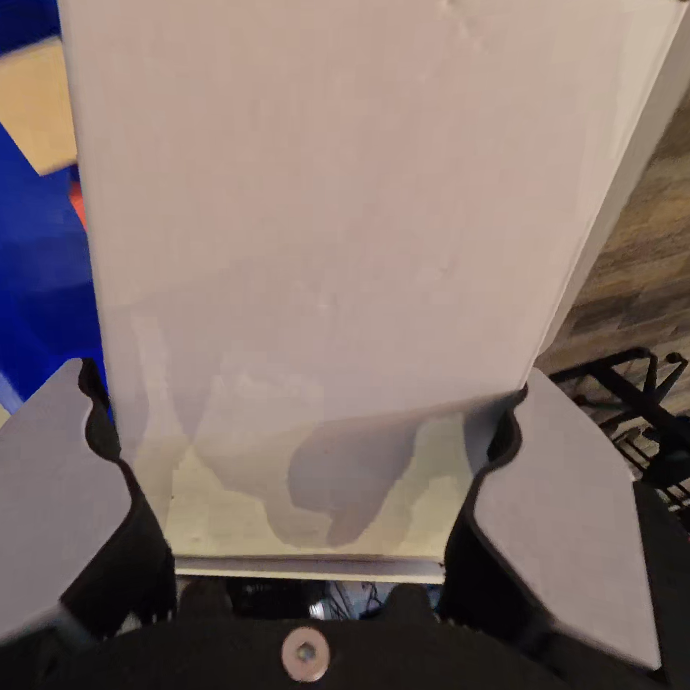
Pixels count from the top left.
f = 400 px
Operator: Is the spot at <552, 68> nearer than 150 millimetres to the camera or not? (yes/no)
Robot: yes
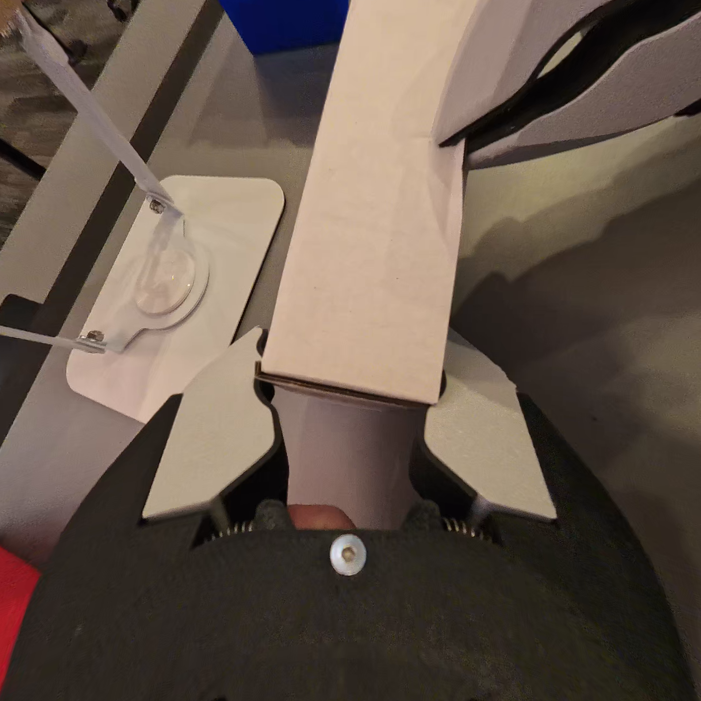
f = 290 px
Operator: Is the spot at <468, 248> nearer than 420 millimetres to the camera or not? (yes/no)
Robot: yes
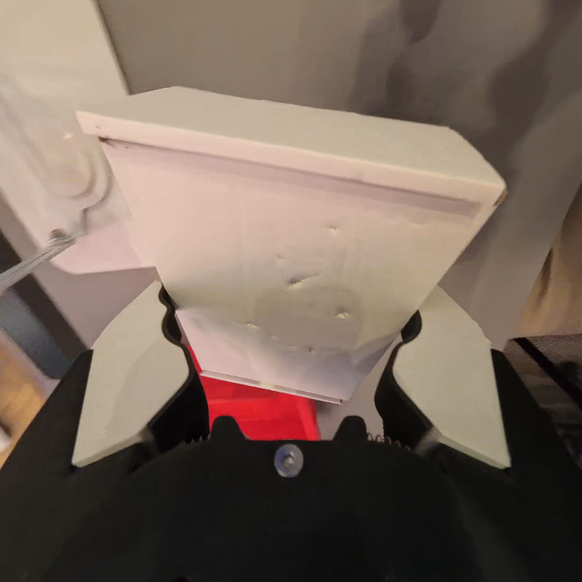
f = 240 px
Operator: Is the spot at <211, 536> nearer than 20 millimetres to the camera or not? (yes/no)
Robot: no
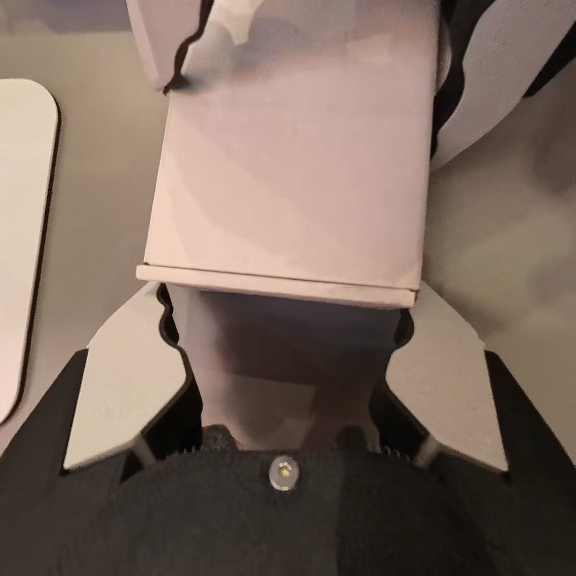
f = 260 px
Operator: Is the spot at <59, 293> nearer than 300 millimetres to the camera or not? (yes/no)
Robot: yes
